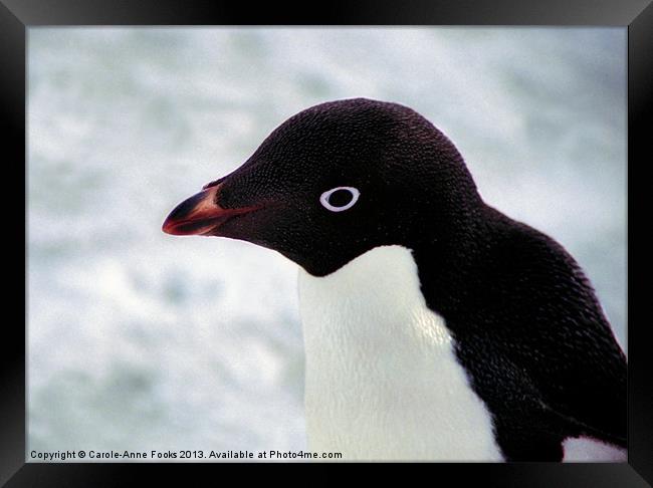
### Say the depth of the adelie penguin @ (420, 295). Measure in millimeters. Just the number.
531

